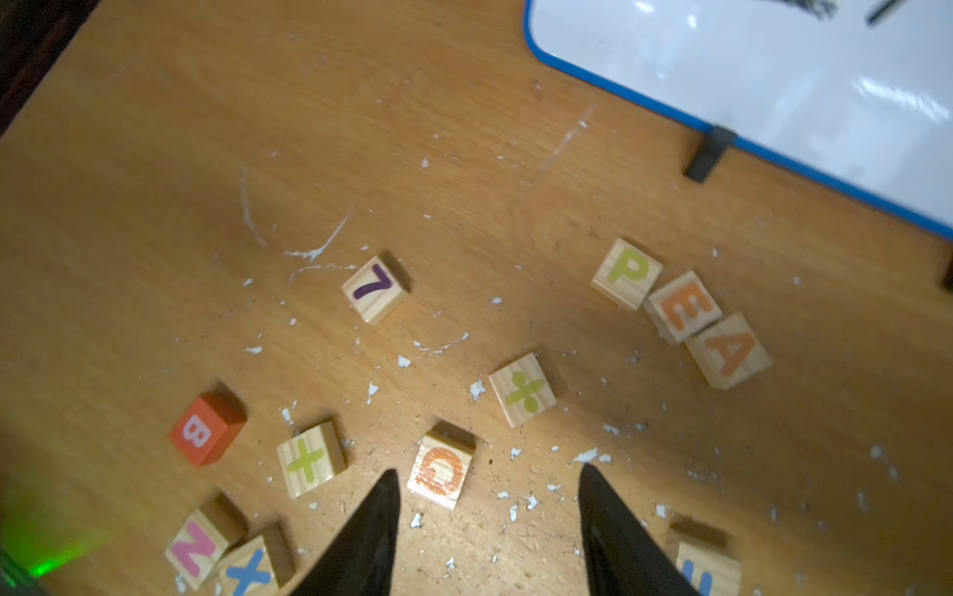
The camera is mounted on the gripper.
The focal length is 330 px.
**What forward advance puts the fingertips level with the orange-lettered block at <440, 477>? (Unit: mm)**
62 millimeters more.

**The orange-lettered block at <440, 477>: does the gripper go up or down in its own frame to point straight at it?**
Move the gripper down.

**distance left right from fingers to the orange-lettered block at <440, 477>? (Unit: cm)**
Approximately 2.1 centimeters to the left.

